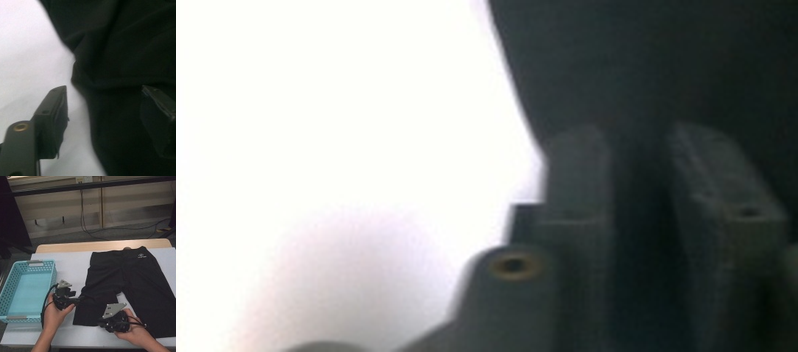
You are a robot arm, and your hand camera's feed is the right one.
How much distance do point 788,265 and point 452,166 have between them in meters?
0.076

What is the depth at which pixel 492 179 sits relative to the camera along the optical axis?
12.3cm

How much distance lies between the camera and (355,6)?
14.9 cm

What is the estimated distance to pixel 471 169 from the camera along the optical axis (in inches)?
4.93

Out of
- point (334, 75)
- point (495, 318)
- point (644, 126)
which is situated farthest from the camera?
point (334, 75)

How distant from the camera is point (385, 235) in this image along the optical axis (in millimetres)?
123

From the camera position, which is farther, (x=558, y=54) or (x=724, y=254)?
(x=558, y=54)

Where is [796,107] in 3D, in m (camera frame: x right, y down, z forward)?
(0.061, -0.013, 0.106)

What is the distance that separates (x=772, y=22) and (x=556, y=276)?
0.087 m

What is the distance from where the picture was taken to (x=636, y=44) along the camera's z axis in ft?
0.396

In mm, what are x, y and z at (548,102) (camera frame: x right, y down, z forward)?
(12, -15, 114)

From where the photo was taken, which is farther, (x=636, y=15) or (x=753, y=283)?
(x=636, y=15)

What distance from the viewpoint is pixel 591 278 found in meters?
0.075

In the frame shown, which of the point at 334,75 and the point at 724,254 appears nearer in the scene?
the point at 724,254

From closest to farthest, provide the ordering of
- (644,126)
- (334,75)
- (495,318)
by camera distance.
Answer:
(495,318) < (644,126) < (334,75)

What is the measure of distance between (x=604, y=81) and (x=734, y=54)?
0.095 feet

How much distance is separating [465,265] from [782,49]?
0.262ft

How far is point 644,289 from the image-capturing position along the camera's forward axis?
0.302ft

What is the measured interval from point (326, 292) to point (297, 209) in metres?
0.020

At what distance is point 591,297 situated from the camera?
7.5 centimetres

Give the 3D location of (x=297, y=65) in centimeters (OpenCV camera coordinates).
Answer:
(-4.4, -2.6, 14.5)

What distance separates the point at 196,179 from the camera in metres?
0.136

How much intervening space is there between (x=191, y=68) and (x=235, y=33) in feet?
0.043
